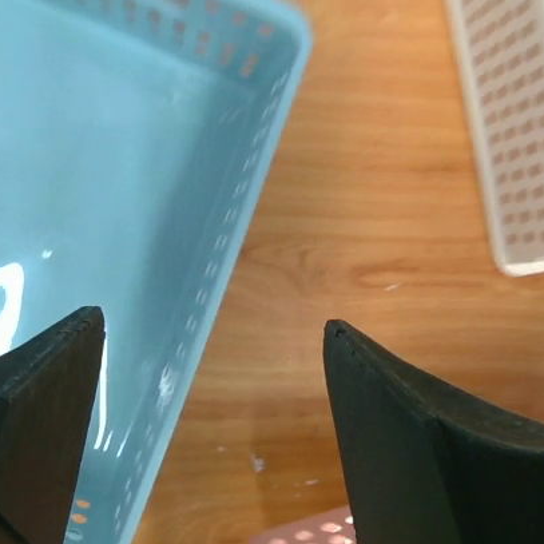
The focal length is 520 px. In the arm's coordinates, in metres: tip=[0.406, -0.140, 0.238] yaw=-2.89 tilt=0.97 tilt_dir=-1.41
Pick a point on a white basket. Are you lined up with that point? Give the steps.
White basket: at (540, 3)
Spot straight below the gripper: (178, 318)
Error right in the image ~ 0.215 m
Error up in the image ~ 0.198 m
Image right, in the arm's axes = (cos(yaw), sin(yaw)) = (cos(-2.89), sin(-2.89)) = (-0.969, -0.249)
Image up, in the arm's axes = (-sin(yaw), cos(yaw)) = (0.249, -0.969)
Move = error right * image right + error up * image up = 0.215 * (-0.969, -0.249) + 0.198 * (0.249, -0.969) = (-0.159, -0.245) m
Target = tip + move = (0.406, -0.140) + (-0.159, -0.245) = (0.247, -0.385) m
Length of the move = sqrt((-0.159)**2 + (-0.245)**2) = 0.292 m
Lined up (within 0.02 m)? 0.292 >= 0.02, so no
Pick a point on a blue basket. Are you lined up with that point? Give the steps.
Blue basket: at (32, 123)
Spot straight below the gripper: (178, 318)
Error right in the image ~ -0.094 m
Error up in the image ~ 0.119 m
Image right, in the arm's axes = (cos(yaw), sin(yaw)) = (cos(-2.89), sin(-2.89)) = (-0.969, -0.249)
Image up, in the arm's axes = (-sin(yaw), cos(yaw)) = (0.249, -0.969)
Move = error right * image right + error up * image up = -0.094 * (-0.969, -0.249) + 0.119 * (0.249, -0.969) = (0.121, -0.092) m
Target = tip + move = (0.406, -0.140) + (0.121, -0.092) = (0.527, -0.232) m
Length of the move = sqrt(0.121**2 + (-0.092)**2) = 0.152 m
Lined up (within 0.02 m)? 0.152 >= 0.02, so no
